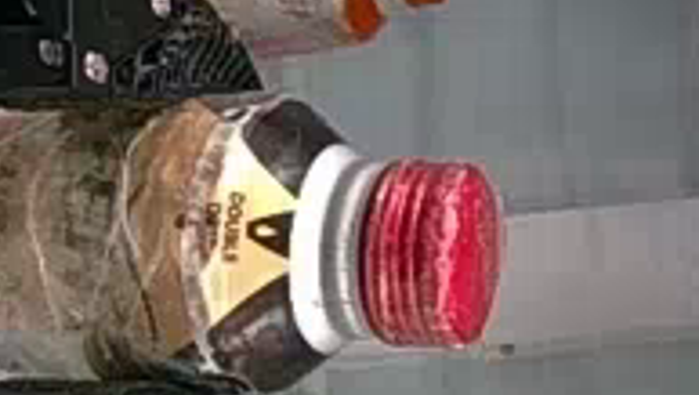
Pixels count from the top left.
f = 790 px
Quick one: depth of the point at (392, 56)? In millimetres, please. ~559 mm
Which of these is closer to the viewer: the point at (534, 157) or the point at (385, 190)? the point at (385, 190)
What is the range offset of the point at (639, 70) behind the point at (117, 201)? In millimetres, please. ~338 mm
does the point at (114, 103) exceed 100 mm in distance from the camera
(Y/N) Y
Looking at this photo, what's the depth of the point at (248, 30)? In millimetres, please. ~409 mm
Distance of the point at (385, 190) relative to the point at (117, 201)? In millimetres, please. ~50 mm
